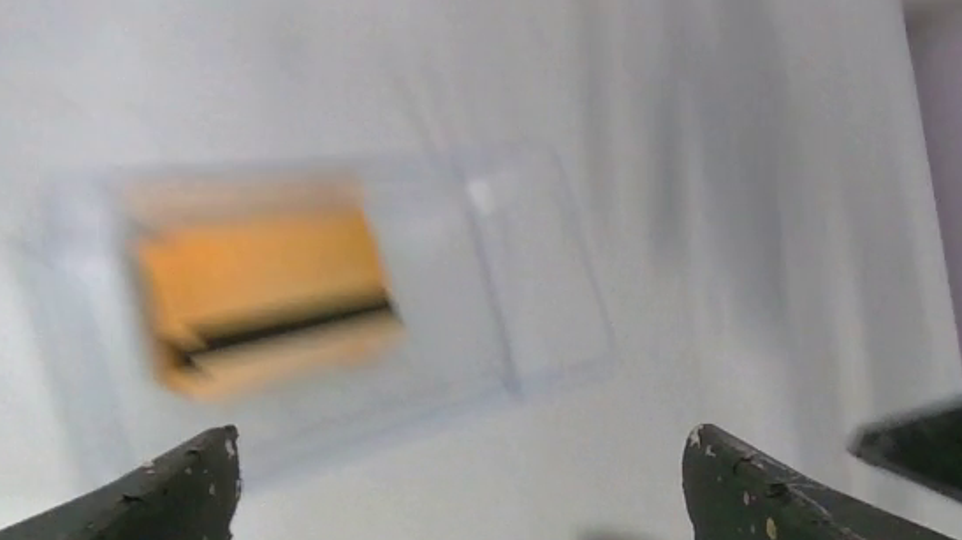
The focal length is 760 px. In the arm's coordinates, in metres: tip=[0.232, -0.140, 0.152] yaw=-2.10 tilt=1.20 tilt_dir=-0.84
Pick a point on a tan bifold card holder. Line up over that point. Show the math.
Tan bifold card holder: at (262, 273)
Going straight down, the gripper lands at: (206, 483)
Offset right in the image ≈ 0.013 m
Offset up in the image ≈ 0.077 m
Image right, in the arm's axes = (cos(yaw), sin(yaw)) = (cos(-2.10), sin(-2.10)) = (-0.505, -0.863)
Image up, in the arm's axes = (-sin(yaw), cos(yaw)) = (0.863, -0.505)
Move = offset right × image right + offset up × image up = 0.013 × (-0.505, -0.863) + 0.077 × (0.863, -0.505) = (0.060, -0.050) m
Target = tip + move = (0.232, -0.140) + (0.060, -0.050) = (0.292, -0.190) m
Length of the move = √(0.060² + (-0.050)²) = 0.078 m
Lined up already (within 0.02 m)? 0.078 ≥ 0.02, so no
